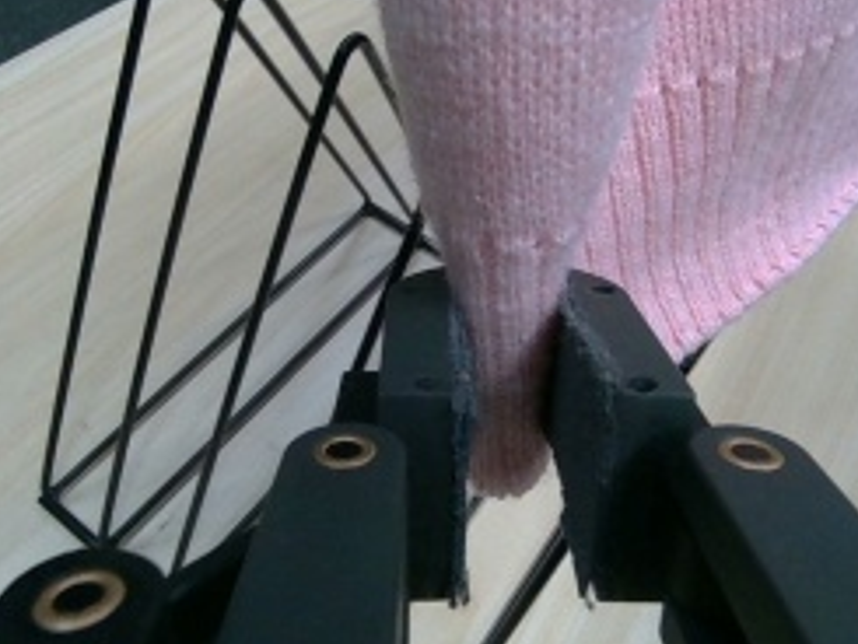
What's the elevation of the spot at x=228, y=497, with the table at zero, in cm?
0.0 centimetres.

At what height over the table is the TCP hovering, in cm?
18.8 centimetres.

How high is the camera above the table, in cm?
28.3 centimetres.

